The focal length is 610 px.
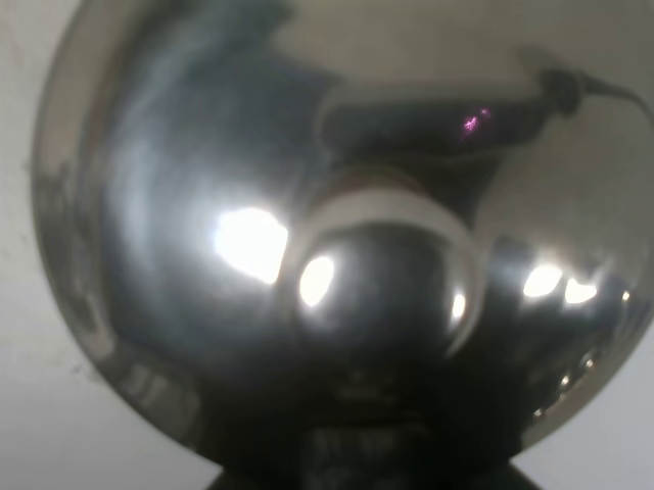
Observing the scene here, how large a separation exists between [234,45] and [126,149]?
39 mm

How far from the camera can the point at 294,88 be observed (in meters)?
0.162

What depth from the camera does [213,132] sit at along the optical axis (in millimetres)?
162

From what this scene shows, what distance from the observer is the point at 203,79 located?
161 millimetres

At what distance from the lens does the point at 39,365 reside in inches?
7.11

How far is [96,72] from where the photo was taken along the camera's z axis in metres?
0.162

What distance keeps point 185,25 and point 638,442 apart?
0.179m

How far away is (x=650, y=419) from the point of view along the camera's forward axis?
0.189 meters

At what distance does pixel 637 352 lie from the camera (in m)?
0.183

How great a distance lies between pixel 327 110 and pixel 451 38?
3.7 cm

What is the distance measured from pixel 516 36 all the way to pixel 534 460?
12.5cm

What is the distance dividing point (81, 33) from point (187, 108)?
32 mm

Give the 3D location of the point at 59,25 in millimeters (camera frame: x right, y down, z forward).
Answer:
(-68, -57, 159)

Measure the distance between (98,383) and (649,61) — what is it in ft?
0.585

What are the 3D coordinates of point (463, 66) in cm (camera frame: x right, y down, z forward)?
(3.7, -4.8, 16.4)

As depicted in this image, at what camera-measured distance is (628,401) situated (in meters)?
0.187

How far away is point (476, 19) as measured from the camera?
0.533ft

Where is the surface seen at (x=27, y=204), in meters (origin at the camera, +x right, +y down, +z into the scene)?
(-0.081, -0.012, 0.170)
